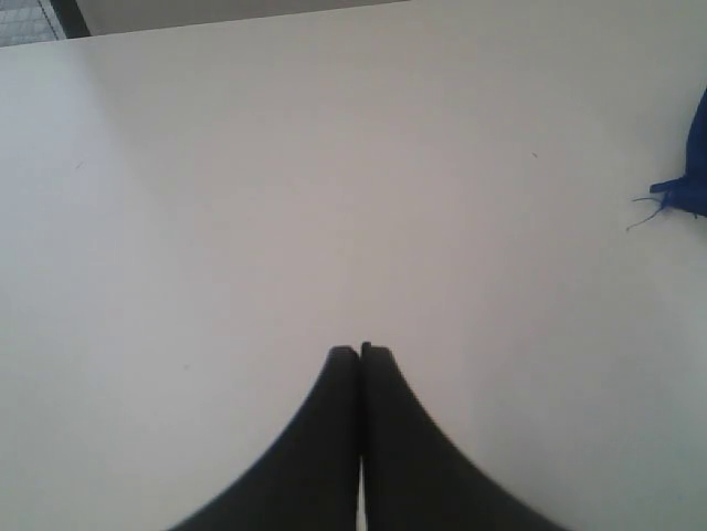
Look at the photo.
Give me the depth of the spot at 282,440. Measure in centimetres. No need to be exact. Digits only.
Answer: 8
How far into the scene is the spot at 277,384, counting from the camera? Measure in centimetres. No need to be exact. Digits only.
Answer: 27
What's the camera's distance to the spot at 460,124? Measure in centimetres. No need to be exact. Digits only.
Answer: 44
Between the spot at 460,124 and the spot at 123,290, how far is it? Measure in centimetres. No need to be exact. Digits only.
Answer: 28
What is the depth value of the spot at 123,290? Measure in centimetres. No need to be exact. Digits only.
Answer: 33
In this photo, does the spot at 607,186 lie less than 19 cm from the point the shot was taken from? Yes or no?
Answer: No
